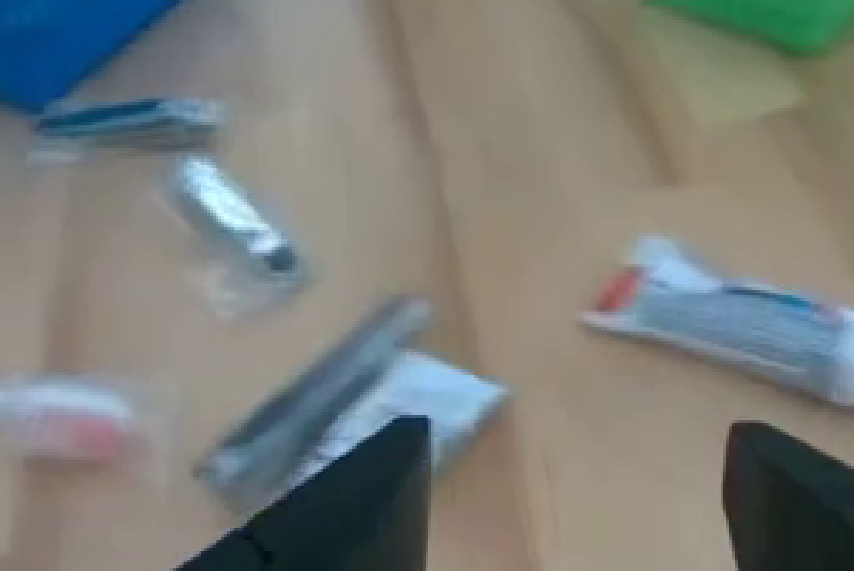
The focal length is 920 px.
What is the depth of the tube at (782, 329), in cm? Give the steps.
True size ≈ 2.4 cm
Endpoints: (767, 380), (794, 293)
Size in the image = √((794 − 767)² + (380 − 293)²) = 91 px
Depth = focal length × true size ÷ size in the image = 920 × 2.4 ÷ 91 = 24.3 cm
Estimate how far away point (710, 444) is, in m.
0.243
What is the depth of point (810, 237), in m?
0.286
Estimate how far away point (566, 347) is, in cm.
27.1
